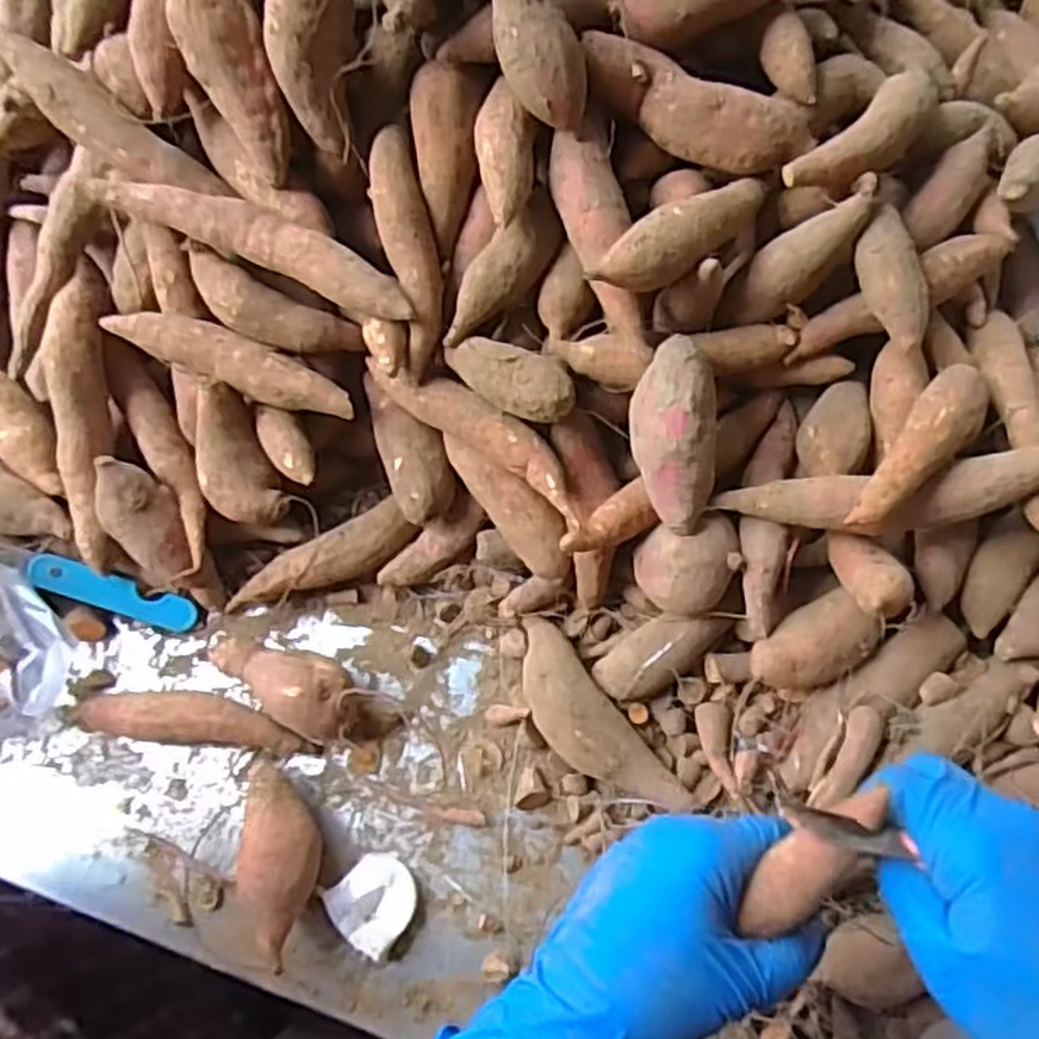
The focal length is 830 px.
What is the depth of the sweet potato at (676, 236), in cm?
42.1
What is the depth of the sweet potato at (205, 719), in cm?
46.5
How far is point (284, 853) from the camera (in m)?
0.419
